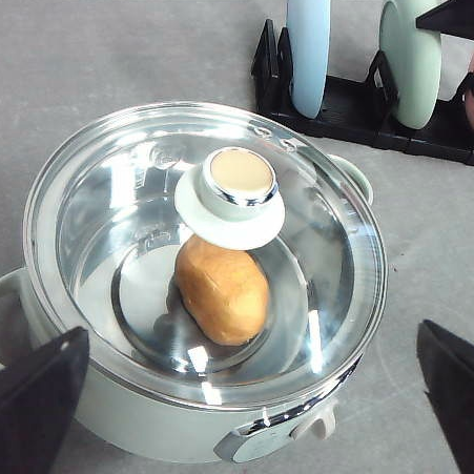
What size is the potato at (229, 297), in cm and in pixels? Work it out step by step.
Real size ≈ 8.7 cm
Endpoints: (188, 241), (256, 334)
Size in the image = √((256 - 188)² + (334 - 241)²) = 115 px
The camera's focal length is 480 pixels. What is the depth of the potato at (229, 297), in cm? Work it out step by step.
Depth = focal length × real size / size in the image = 480 × 8.7 / 115 = 36.3 cm
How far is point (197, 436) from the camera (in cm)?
28.3
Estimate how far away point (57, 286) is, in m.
0.281
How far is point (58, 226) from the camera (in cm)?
31.2
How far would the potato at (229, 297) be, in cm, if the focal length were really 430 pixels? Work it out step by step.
Depth = focal length × real size / size in the image = 430 × 8.7 / 115 = 32.5 cm
